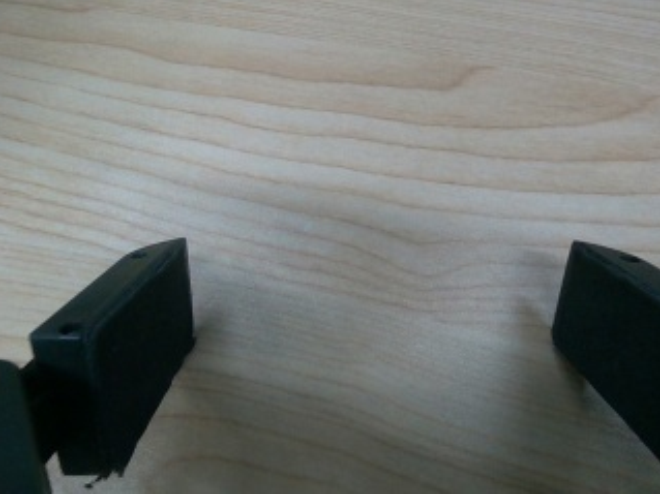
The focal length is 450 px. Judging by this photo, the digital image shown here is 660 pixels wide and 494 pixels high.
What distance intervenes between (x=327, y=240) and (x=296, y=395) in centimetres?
3.8

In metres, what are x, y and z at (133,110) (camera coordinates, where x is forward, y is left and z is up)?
(0.133, 0.058, 0.041)

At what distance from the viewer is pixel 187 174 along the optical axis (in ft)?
0.400

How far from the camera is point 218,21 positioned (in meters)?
0.151

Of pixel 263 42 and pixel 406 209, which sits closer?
pixel 406 209

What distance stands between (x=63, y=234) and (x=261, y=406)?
0.067 metres

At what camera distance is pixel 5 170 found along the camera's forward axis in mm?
123

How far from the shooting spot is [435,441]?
9.1cm

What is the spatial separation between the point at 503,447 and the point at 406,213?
0.057m

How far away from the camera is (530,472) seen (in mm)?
88

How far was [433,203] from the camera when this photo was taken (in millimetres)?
117

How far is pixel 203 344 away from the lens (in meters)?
0.100

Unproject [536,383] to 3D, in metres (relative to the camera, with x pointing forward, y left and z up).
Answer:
(0.096, -0.044, -0.029)

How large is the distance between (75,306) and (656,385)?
3.36 inches

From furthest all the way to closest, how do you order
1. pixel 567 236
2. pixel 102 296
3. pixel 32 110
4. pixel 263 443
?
pixel 32 110 > pixel 567 236 > pixel 263 443 > pixel 102 296

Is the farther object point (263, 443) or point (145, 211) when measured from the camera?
point (145, 211)

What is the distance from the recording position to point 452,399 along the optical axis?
95 mm

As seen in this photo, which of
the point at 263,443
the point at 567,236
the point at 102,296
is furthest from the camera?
the point at 567,236

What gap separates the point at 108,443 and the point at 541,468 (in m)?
0.079

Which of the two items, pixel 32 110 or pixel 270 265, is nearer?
pixel 270 265

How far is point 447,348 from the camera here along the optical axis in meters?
0.100

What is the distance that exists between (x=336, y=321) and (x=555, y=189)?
69 mm

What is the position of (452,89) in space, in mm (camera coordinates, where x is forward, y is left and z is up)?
(136, -37, 48)
